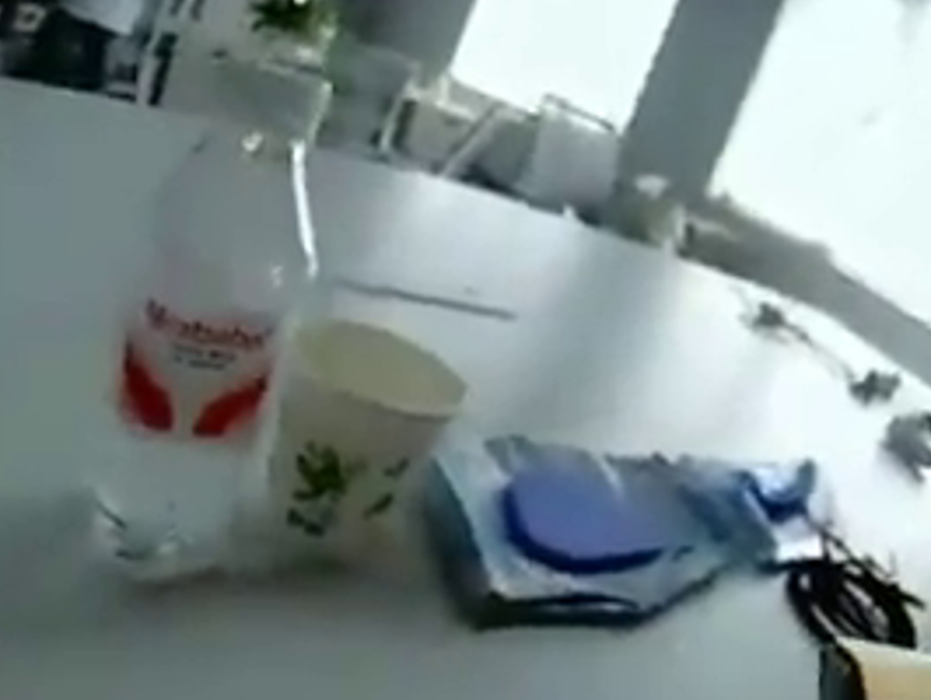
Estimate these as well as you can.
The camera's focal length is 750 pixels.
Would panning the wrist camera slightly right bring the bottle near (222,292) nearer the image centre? no
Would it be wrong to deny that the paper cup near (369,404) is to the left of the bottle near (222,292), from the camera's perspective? no
